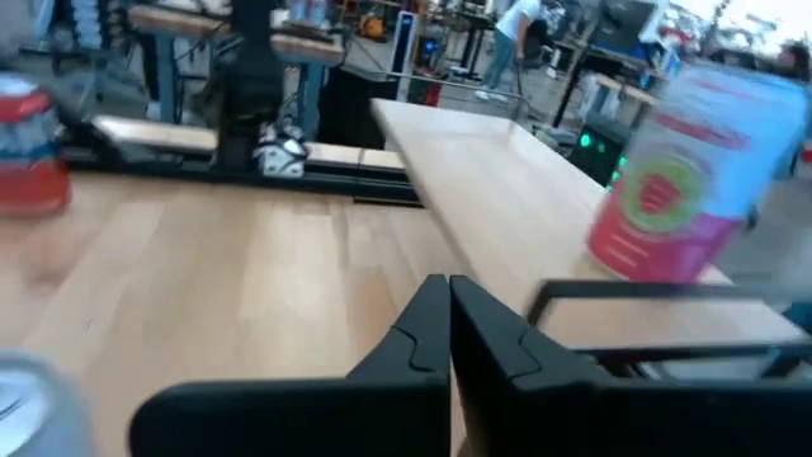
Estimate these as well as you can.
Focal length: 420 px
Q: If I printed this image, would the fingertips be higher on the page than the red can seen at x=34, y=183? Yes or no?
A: No
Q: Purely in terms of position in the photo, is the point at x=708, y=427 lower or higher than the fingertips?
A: Lower
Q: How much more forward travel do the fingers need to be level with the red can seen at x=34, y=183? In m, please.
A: ~0.273 m
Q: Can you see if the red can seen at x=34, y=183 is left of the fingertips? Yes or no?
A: Yes
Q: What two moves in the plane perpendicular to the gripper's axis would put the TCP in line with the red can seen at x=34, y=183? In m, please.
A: Left: 0.355 m / down: 0.040 m
